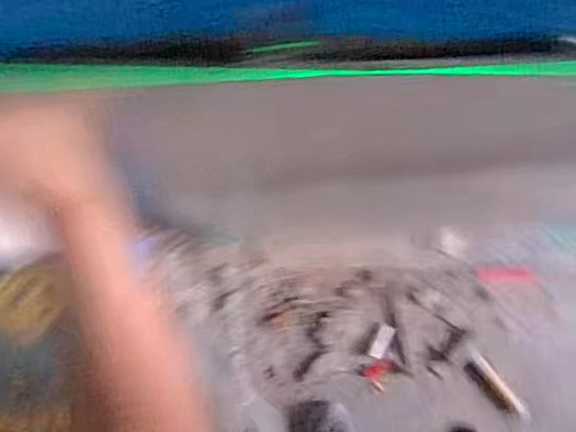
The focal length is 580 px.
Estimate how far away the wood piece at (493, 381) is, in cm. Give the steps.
Opposite edges: (468, 354), (524, 418)
Real span ~ 19.6 cm
Span in pixels = sqrt((524 - 468)**2 + (418 - 354)**2) = 85 px
Distance from the camera = focal length * real span / span in pixels = 580 * 19.6 / 85 = 133.7 cm
